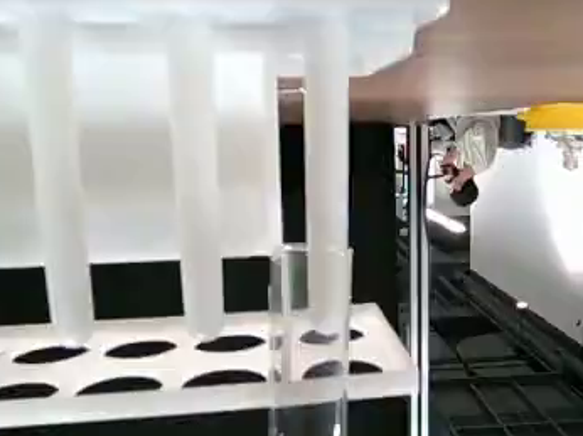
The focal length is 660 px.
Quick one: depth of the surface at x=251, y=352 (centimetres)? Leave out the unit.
20.1
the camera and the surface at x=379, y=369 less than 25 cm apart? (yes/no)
yes
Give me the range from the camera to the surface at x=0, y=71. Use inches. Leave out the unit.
7.0
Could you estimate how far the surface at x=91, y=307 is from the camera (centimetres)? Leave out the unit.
14.5
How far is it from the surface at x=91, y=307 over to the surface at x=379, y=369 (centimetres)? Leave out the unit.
8.0
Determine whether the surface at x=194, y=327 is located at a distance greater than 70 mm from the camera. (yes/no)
yes
